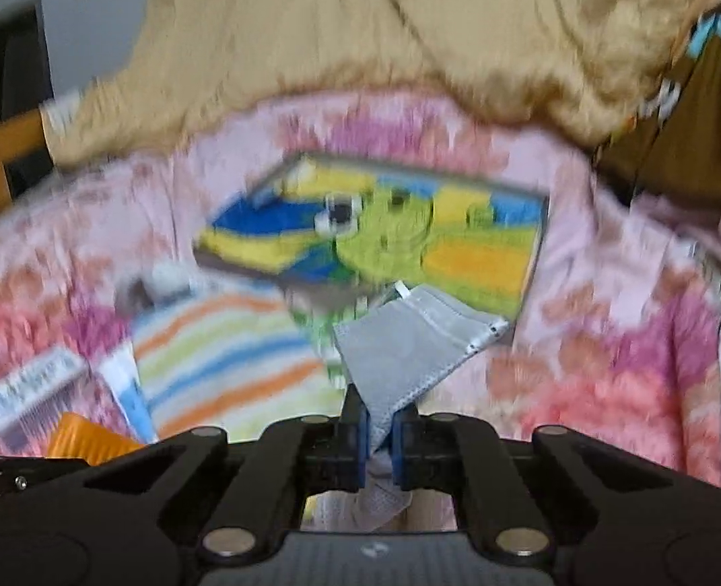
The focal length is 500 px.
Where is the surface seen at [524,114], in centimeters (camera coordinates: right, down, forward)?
(22.4, -24.3, 62.7)

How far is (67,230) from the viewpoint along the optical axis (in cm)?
51.7

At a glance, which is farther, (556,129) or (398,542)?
(556,129)

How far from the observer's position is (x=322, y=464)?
0.297 feet

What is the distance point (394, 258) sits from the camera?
0.540m

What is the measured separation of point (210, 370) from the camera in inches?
11.83

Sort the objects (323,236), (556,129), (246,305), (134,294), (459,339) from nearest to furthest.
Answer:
1. (459,339)
2. (246,305)
3. (134,294)
4. (323,236)
5. (556,129)

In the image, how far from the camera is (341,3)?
2.544 ft

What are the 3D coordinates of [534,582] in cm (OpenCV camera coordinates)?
(2.0, 3.4, 4.9)

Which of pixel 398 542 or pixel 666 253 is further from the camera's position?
pixel 666 253

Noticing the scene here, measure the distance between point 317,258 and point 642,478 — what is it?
495 mm

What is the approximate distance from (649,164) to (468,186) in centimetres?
23.6

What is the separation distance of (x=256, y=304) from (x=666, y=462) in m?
0.300

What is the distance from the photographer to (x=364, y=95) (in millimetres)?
729

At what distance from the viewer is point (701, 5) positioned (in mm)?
455

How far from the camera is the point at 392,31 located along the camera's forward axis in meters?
0.745

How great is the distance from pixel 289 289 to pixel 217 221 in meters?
0.151

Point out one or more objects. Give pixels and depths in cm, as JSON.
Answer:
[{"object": "grey pleated face mask", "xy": [411, 347], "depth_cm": 14.0}]
